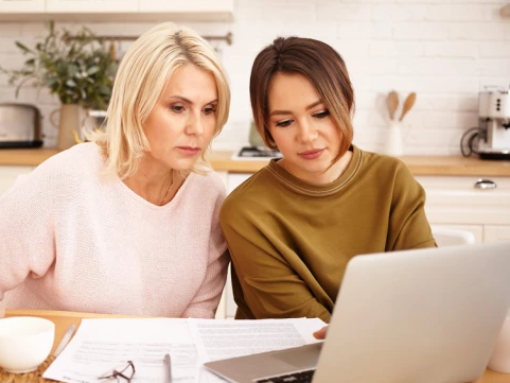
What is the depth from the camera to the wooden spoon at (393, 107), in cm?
321.3
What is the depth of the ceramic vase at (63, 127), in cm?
318.9
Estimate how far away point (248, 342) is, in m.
1.047
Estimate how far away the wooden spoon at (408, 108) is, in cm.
318.6
